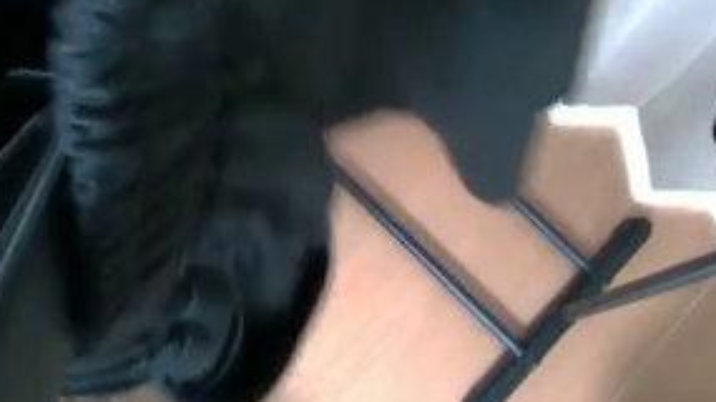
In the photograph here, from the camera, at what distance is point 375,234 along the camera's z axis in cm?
122.5

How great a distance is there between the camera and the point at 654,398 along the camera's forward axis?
1.21 metres

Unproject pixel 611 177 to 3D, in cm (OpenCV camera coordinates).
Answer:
(39.7, -3.9, 128.5)

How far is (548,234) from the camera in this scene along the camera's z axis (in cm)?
124.0

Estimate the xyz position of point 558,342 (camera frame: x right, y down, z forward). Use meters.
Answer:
(0.293, 0.205, 1.210)

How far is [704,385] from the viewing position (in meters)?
1.22

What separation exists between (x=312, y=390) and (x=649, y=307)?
51.5 cm

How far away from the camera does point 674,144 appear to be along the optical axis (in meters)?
1.20

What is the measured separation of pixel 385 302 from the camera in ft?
3.94

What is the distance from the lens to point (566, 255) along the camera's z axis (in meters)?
1.24

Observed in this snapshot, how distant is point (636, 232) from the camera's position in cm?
123.8

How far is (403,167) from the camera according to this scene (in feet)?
4.11

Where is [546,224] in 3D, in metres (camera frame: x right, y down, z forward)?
(0.284, 0.034, 1.241)
